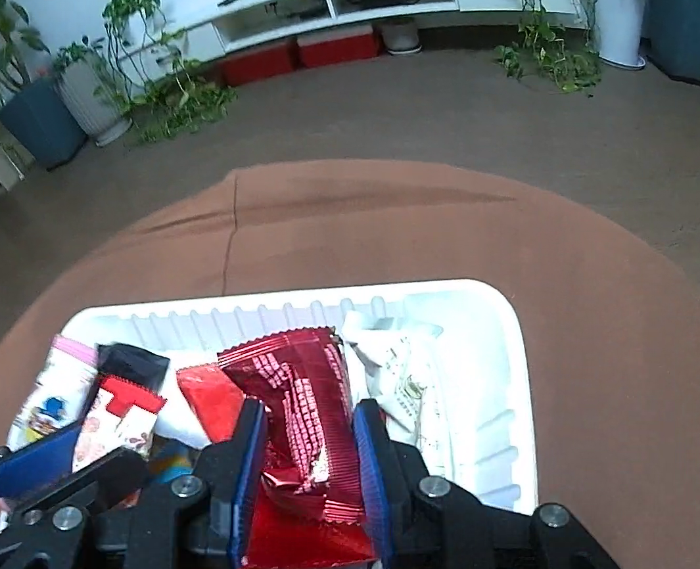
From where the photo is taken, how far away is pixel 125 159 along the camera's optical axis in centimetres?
145.8

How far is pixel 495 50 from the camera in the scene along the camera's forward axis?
4.489 ft

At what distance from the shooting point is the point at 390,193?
0.27m

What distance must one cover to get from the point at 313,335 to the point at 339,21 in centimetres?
158.3

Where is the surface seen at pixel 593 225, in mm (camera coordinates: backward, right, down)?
(-215, 151, -38)

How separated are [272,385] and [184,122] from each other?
5.488ft

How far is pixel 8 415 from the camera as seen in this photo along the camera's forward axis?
0.724 feet

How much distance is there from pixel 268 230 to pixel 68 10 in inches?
79.04

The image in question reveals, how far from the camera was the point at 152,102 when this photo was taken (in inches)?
59.74

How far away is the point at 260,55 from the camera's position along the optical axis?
1.48 metres

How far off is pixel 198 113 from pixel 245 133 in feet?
1.20

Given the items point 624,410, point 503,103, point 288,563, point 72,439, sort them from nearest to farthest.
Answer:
point 288,563
point 72,439
point 624,410
point 503,103

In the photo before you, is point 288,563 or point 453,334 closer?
point 288,563

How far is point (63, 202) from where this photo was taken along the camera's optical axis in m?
1.41

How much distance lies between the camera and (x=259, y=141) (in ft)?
4.10

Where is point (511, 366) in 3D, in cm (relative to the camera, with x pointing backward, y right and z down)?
(-14.8, 6.4, 3.1)

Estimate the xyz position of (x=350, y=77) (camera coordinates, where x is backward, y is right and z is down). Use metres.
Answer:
(-1.415, 0.020, -0.803)

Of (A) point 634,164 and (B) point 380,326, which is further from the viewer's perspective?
(A) point 634,164

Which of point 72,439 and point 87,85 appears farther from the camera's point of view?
point 87,85

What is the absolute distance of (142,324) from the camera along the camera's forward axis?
199 mm

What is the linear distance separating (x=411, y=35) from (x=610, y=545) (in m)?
1.72

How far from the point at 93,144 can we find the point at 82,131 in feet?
0.33

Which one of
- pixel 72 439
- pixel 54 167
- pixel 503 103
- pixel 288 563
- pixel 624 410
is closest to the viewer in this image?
pixel 288 563
